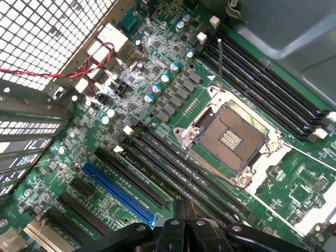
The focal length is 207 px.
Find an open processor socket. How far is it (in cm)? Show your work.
Position in the image: (231, 137)
Edge pixels: (208, 169), (254, 112)
Apparent size = √((254 - 208)² + (169 - 112)²) = 73 px
Physical size ≈ 7.7 cm
Depth = focal length × physical size / apparent size = 207 × 7.7 / 73 = 21.8 cm
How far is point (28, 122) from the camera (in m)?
0.161
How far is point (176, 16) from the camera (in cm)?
21.8
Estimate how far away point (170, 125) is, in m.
0.217
